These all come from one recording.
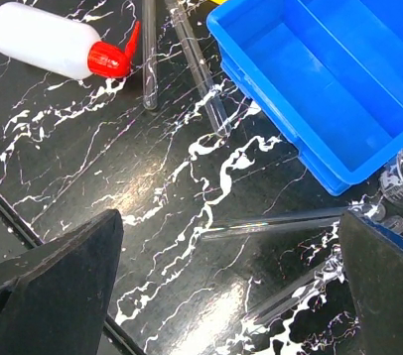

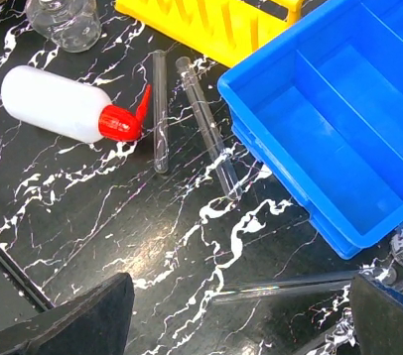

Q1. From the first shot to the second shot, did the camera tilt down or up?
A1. Up

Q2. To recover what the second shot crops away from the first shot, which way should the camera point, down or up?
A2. Down

